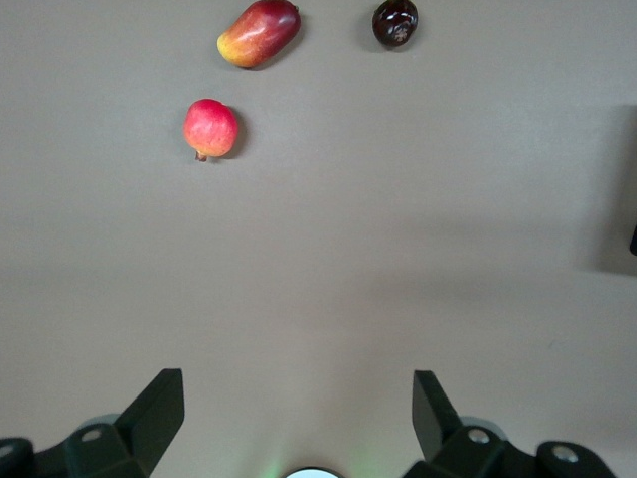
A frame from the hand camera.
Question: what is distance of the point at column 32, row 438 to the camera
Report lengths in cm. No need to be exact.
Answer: approx. 73 centimeters

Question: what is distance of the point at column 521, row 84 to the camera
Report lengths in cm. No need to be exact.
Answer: approx. 56 centimeters

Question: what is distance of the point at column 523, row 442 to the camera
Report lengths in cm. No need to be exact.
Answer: approx. 67 centimeters

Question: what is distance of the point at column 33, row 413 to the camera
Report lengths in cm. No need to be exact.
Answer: approx. 72 centimeters

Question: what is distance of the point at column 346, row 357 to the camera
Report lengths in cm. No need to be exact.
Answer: approx. 66 centimeters

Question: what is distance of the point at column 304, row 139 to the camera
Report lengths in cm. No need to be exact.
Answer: approx. 60 centimeters

